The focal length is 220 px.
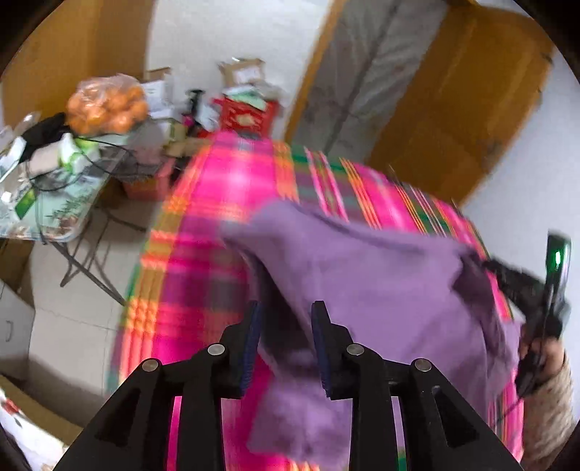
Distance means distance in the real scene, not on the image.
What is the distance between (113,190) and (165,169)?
0.336 meters

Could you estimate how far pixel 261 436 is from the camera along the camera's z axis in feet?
0.426

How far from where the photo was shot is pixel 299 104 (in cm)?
116.3

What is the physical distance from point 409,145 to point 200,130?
1.362 m

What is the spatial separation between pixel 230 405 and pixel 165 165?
117.0cm

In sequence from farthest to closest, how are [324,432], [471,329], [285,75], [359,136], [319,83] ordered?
[359,136], [319,83], [285,75], [471,329], [324,432]

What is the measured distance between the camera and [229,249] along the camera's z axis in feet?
0.760

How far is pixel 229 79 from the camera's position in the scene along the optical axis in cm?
88.1

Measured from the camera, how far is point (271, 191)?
1.019 ft

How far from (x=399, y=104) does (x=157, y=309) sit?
1.975m

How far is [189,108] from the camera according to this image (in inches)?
40.79

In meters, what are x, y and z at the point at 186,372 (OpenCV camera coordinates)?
(-0.036, 0.044, 0.065)

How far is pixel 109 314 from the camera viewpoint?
27.40 inches

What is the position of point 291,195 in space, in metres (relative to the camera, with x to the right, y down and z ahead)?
(0.004, -0.077, 0.317)

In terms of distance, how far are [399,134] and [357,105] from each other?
394 millimetres

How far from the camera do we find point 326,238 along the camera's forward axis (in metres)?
0.247

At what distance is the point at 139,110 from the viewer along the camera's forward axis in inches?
19.79

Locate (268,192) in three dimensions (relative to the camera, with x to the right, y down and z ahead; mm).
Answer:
(-28, -79, 307)

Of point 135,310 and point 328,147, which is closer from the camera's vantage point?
point 135,310

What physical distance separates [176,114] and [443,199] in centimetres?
155.6

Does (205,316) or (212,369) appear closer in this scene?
(212,369)

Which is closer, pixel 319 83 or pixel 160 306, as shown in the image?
pixel 160 306

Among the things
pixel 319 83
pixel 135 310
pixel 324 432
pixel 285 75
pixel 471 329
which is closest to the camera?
pixel 324 432
